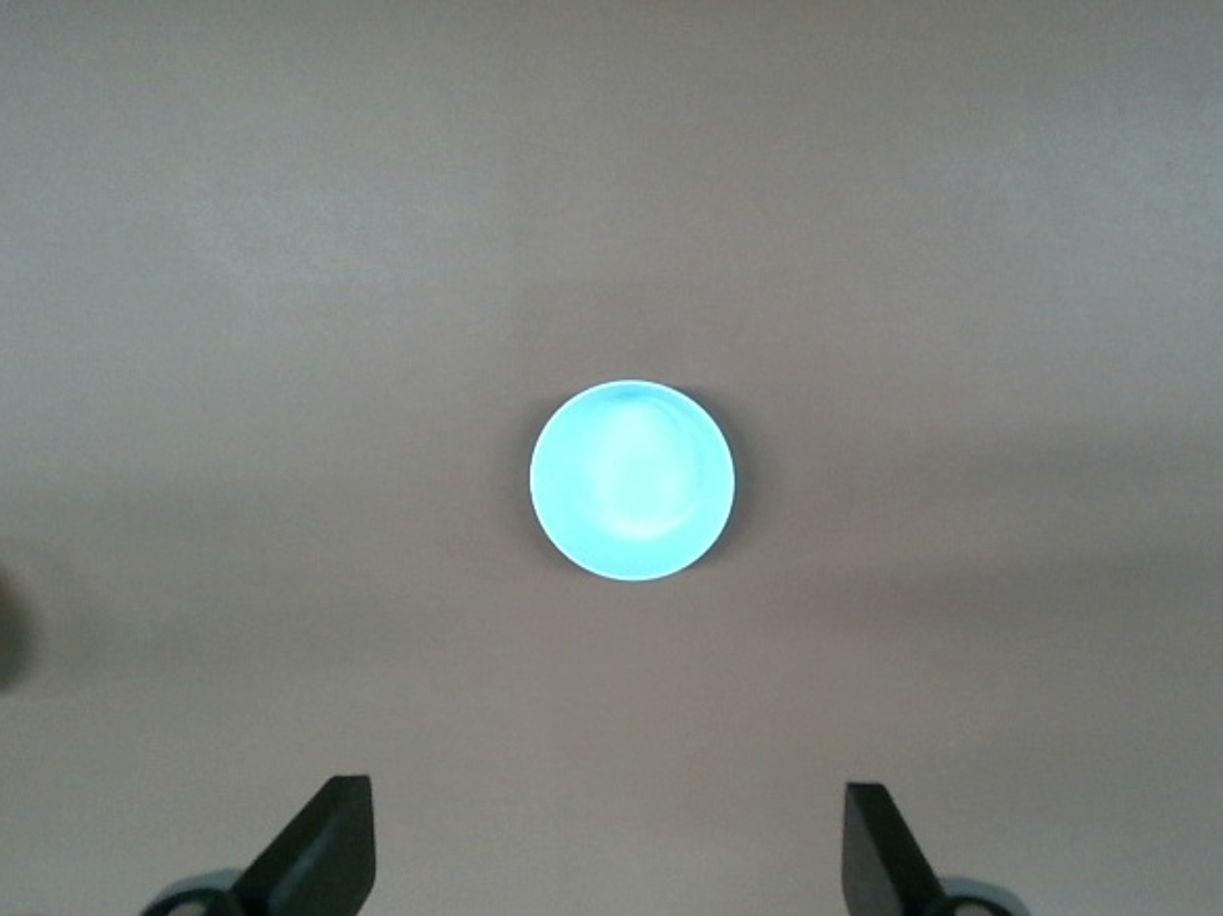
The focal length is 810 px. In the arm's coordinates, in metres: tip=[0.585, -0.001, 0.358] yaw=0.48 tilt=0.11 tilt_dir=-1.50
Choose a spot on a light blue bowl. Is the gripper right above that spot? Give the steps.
Light blue bowl: pixel (633, 464)
Spot straight below the gripper: (669, 478)
Gap right in the picture: about -0.023 m
Gap up in the picture: about 0.010 m
Picture right, in the arm's axes = (cos(yaw), sin(yaw)) = (cos(0.48), sin(0.48)) = (0.887, 0.462)
Picture up, in the arm's axes = (-sin(yaw), cos(yaw)) = (-0.462, 0.887)
Move = gap right * picture right + gap up * picture up = -0.023 * (0.887, 0.462) + 0.010 * (-0.462, 0.887) = (-0.025, -0.002) m
Goal = tip + move = (0.585, -0.001) + (-0.025, -0.002) = (0.560, -0.003) m
Distance to move = sqrt((-0.025)^2 + (-0.002)^2) = 0.025 m
Lined up (within 0.02 m)? 0.025 >= 0.02, so no
